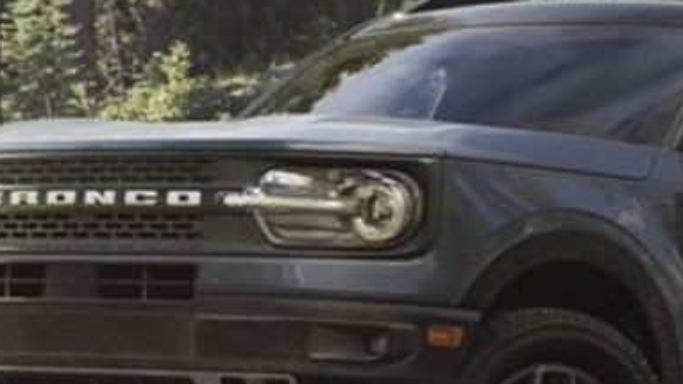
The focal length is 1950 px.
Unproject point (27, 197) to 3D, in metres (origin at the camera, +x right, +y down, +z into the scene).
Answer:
(-0.88, 0.02, 5.54)

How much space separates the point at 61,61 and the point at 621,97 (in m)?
24.7

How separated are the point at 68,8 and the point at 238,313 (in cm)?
2927

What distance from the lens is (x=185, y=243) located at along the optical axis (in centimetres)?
522

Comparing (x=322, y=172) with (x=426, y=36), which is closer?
(x=322, y=172)

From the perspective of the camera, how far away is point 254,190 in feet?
17.0

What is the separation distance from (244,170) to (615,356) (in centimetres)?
115

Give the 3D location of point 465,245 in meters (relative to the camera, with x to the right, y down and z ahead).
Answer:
(0.33, 0.14, 5.16)

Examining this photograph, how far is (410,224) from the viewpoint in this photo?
5.11m

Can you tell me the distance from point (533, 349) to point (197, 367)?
0.92 meters

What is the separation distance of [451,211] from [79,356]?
1.06 metres

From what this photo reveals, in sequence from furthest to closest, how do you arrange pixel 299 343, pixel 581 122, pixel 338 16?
pixel 338 16, pixel 581 122, pixel 299 343

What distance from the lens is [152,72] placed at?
118 feet

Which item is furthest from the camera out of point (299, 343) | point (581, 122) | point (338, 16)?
point (338, 16)

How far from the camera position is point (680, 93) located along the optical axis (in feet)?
19.8

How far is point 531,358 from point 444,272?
397mm

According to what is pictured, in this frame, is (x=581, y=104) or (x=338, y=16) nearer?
(x=581, y=104)

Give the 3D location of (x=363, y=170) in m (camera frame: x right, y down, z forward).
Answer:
(0.06, -0.06, 5.16)

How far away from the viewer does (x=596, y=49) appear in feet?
20.2

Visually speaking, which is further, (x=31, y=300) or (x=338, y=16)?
(x=338, y=16)

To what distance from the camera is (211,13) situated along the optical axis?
5007cm

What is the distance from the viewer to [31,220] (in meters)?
5.54

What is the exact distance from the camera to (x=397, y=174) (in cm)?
515
